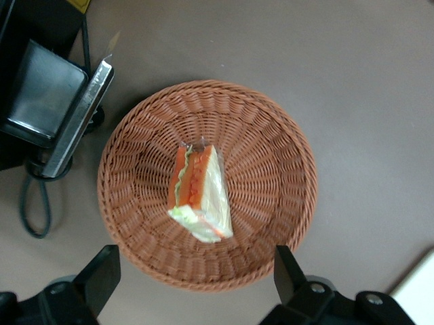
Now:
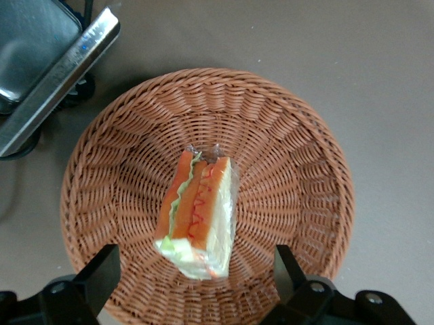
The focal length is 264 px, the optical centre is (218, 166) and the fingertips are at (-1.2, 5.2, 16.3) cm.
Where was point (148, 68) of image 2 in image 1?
[139, 90]
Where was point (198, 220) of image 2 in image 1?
[194, 192]
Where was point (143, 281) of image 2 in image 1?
[170, 251]
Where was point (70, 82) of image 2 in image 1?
[88, 116]
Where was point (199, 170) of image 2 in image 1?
[192, 159]
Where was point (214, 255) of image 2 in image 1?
[210, 214]
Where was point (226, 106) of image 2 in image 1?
[204, 107]
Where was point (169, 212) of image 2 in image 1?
[174, 191]
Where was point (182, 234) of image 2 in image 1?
[184, 202]
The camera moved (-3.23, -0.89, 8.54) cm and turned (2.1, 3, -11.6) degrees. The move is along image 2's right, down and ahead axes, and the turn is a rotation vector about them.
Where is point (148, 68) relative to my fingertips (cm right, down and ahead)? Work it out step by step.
In image 1: (139, 90)
Lens distortion: small, but there's too little parallax to triangulate reliably
Depth by eye ≈ 28.8 cm
Right of the camera ≈ -7.8 cm
Down from the camera ≈ -10.8 cm
Offset = (right, down, depth) − fingertips = (-7.8, -10.8, 28.8) − (-1.2, 5.2, 16.3) = (-6.6, -16.0, 12.5) cm
If I closed now, would that point be between the fingertips? no
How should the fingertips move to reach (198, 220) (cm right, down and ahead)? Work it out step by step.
In image 1: (194, 192)
Lens distortion: small
Corrected for the turn = (194, 192) rotated by (-2.1, -3, 11.6) degrees = (174, 195)
Disparity in y = 195 − 220 = -25 px
Pixels from centre = 195 − 166 = 29 px
Depth = (focal length × move down − pixels from centre × move ahead) / disparity = (264 × (-0.89) − 29 × 8.54) / (-25) = (-234.96 − 247.66) / (-25) = -482.62 / (-25) = 19.3 cm
Right of the camera = (x − centre x) × depth / focal length = (198 − 218) × 19.3 / 264 = -1.5 cm
Down from the camera = (y − centre y) × depth / focal length = (220 − 166) × 19.3 / 264 = 3.9 cm
Offset = (right, down, depth) − fingertips = (-1.5, 3.9, 19.3) − (-1.2, 5.2, 16.3) = (-0.3, -1.3, 3.0) cm
If I closed now, would that point be between the fingertips? no
